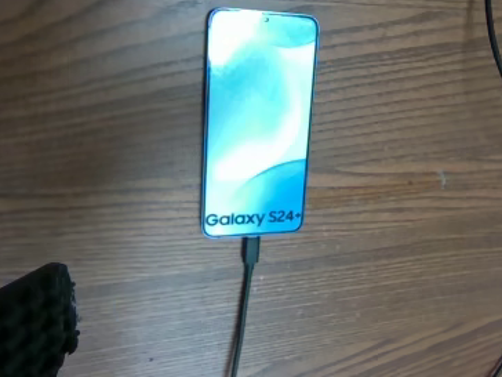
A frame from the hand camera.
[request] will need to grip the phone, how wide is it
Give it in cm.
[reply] The span of the phone from edge to edge is 7 centimeters.
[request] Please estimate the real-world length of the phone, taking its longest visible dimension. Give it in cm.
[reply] Taking its longest dimension, the phone measures about 16 centimeters.
